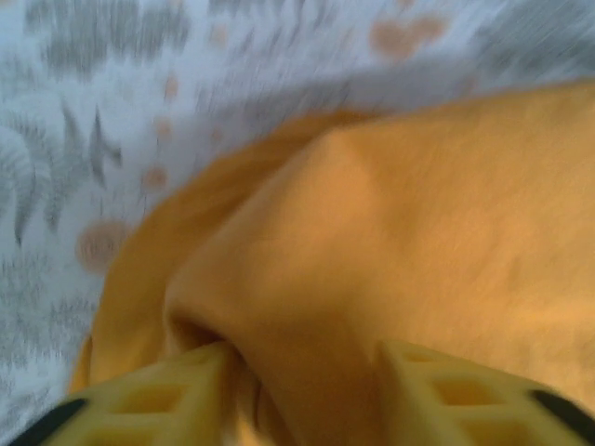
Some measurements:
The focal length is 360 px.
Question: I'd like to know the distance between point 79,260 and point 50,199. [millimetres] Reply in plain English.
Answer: The actual distance between point 79,260 and point 50,199 is close to 50 millimetres.

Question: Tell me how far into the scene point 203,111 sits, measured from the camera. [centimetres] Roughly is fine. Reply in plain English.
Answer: Along the camera's viewing axis, point 203,111 is 29 centimetres out.

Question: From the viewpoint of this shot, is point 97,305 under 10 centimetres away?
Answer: no

